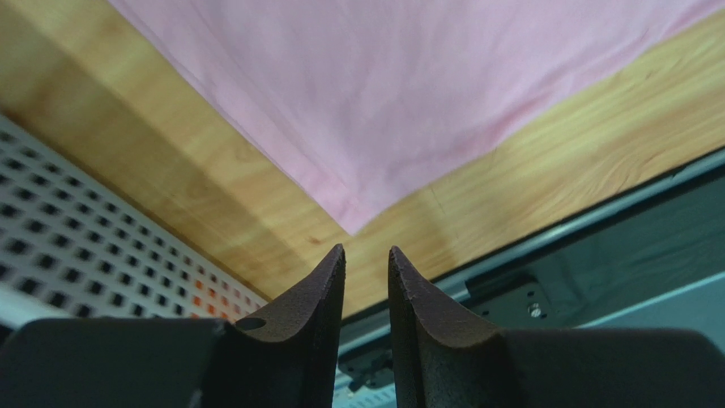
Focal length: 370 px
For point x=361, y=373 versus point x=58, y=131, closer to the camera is point x=58, y=131.
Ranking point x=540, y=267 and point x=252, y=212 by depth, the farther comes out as point x=540, y=267.
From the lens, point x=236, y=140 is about 205 millimetres away.
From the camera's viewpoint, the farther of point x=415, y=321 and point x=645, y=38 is point x=645, y=38.
